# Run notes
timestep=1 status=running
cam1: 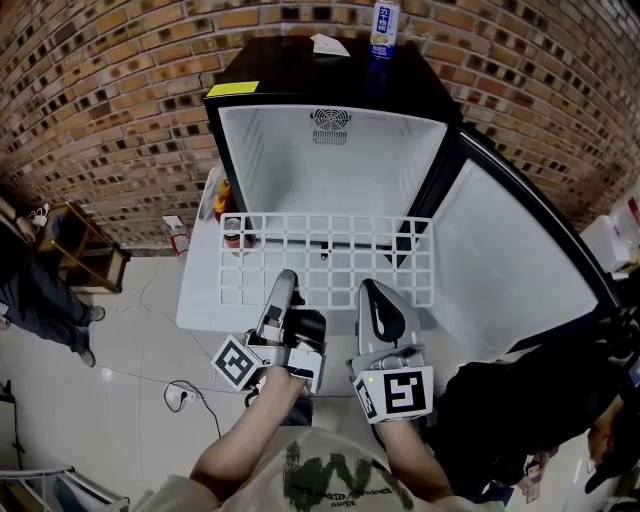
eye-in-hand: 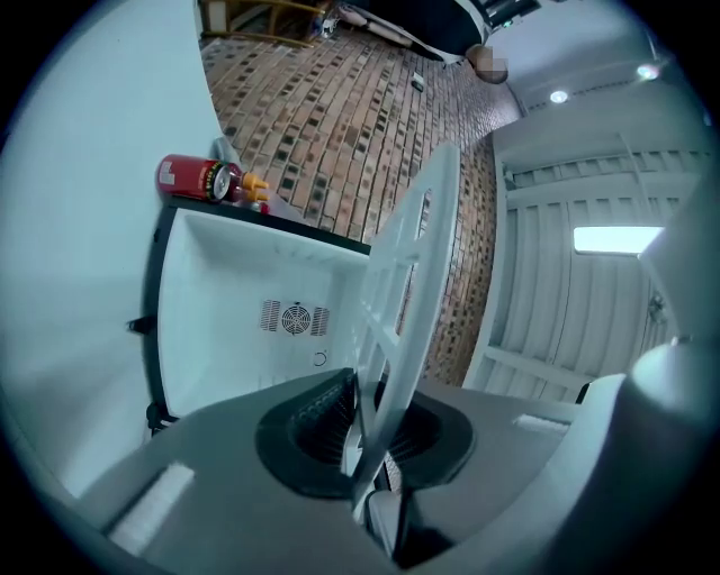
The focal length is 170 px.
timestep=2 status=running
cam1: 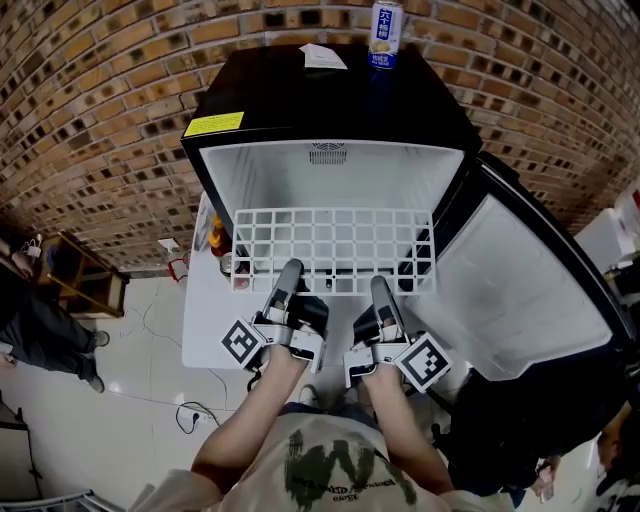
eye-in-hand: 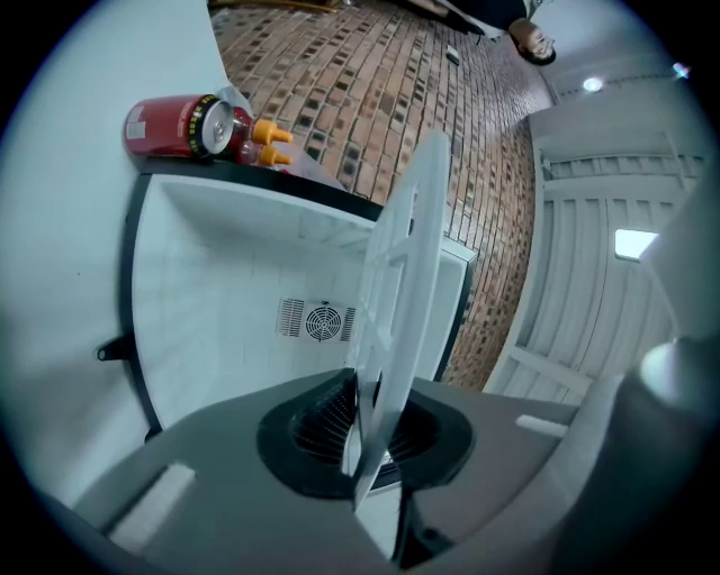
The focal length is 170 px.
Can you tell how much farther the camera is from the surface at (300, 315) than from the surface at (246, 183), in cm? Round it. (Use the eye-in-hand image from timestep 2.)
23
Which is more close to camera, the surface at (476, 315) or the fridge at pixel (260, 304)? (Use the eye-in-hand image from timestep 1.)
fridge at pixel (260, 304)
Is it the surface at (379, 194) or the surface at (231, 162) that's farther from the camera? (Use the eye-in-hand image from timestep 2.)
surface at (379, 194)
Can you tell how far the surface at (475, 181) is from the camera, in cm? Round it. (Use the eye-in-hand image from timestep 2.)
64
